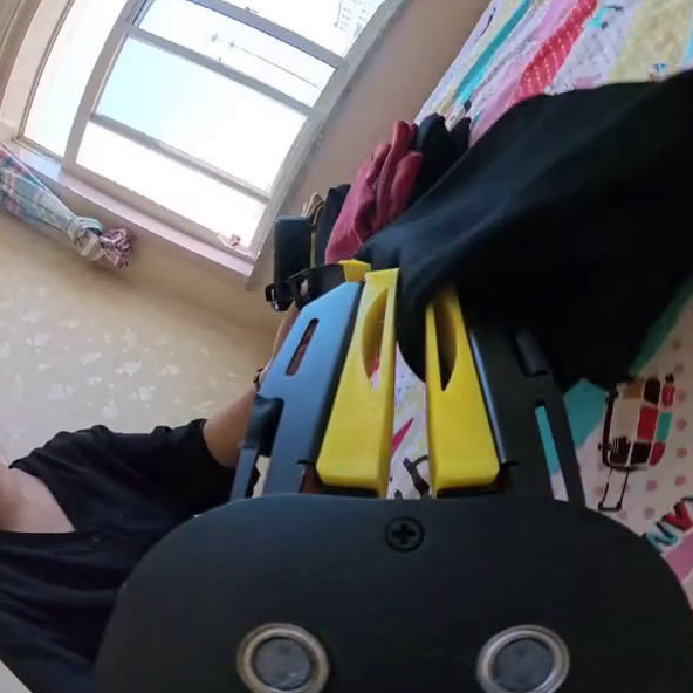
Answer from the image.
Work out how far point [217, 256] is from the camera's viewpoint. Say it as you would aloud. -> One hundred fifty-one centimetres.
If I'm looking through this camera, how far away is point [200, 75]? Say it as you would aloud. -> One hundred fifteen centimetres.
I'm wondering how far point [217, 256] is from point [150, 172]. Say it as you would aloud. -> Fifty-nine centimetres.
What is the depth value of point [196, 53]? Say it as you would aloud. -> One hundred seven centimetres.
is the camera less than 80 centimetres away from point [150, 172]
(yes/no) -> No.
